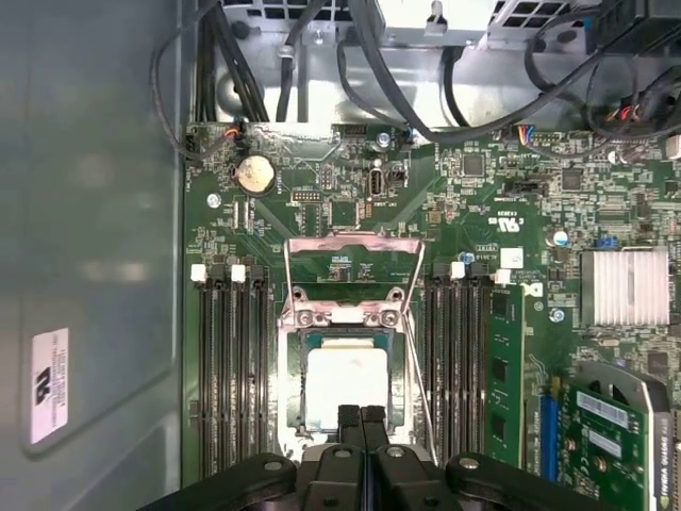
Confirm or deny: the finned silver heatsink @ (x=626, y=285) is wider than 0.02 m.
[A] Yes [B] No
[A] Yes
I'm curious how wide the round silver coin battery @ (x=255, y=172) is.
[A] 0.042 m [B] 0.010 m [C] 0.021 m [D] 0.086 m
[C] 0.021 m
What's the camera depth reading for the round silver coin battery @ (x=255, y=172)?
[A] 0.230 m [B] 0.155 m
[A] 0.230 m
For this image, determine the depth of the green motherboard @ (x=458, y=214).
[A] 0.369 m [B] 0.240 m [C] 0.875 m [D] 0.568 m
[B] 0.240 m
